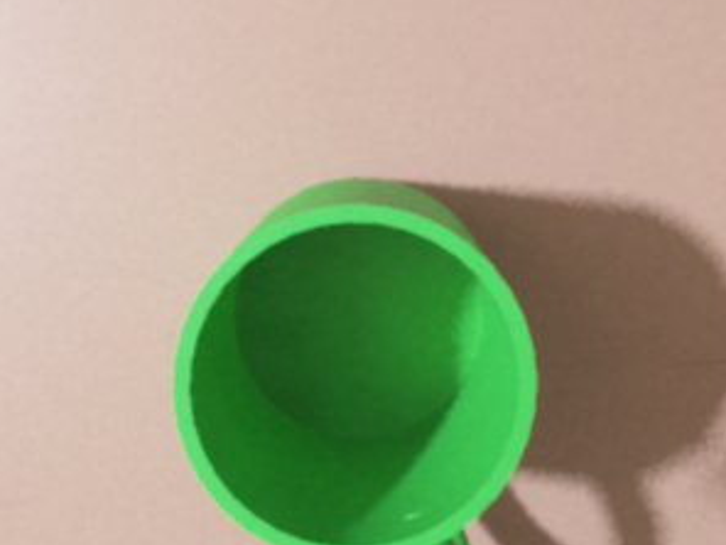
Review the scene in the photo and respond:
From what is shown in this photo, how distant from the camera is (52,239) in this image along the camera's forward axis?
31.7 cm

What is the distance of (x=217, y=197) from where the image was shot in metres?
0.315

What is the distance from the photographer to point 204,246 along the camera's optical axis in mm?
316

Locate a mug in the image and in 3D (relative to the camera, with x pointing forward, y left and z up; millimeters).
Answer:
(361, 391), at (317, 0, -28)

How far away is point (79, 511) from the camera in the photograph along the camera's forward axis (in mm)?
325

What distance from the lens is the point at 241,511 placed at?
0.241m
